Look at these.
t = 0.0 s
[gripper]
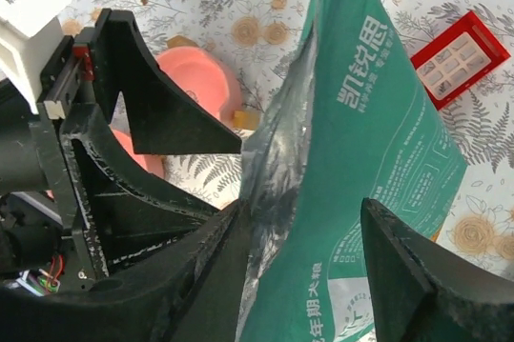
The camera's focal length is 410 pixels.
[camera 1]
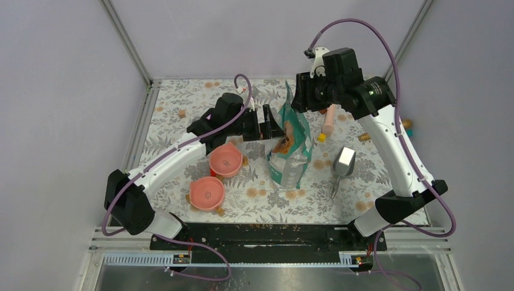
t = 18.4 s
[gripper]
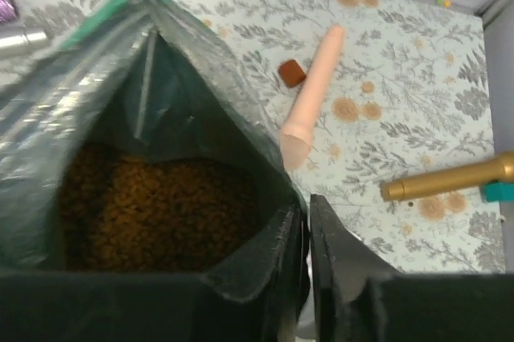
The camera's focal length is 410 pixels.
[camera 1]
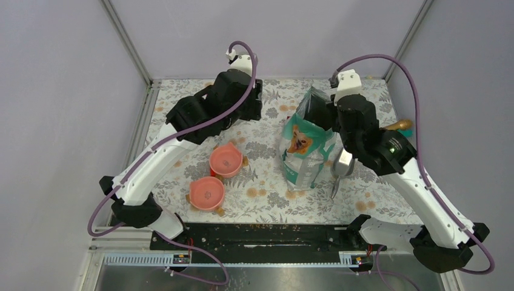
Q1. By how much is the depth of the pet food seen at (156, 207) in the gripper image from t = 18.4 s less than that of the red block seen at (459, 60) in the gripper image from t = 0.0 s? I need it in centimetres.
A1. 26.5

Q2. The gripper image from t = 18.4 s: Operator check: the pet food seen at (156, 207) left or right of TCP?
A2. left

